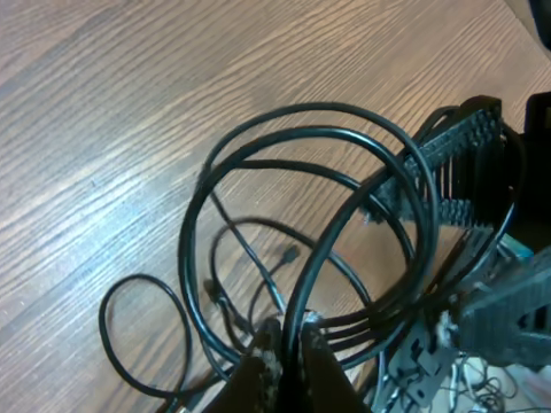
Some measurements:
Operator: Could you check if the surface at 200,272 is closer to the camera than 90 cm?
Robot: yep
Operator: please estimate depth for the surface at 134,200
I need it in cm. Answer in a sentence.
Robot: The surface at 134,200 appears at a camera distance of 37.3 cm.
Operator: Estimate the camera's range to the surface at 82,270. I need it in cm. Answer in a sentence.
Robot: The camera sees the surface at 82,270 at a depth of 34.6 cm.
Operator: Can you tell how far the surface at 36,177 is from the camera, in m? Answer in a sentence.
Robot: The camera sees the surface at 36,177 at a depth of 0.350 m.
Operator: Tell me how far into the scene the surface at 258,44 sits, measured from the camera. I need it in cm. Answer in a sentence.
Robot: The distance between the lens and the surface at 258,44 is 45.9 cm.
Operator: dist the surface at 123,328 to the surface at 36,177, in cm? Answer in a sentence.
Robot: Between the surface at 123,328 and the surface at 36,177, the distance is 15.9 cm.
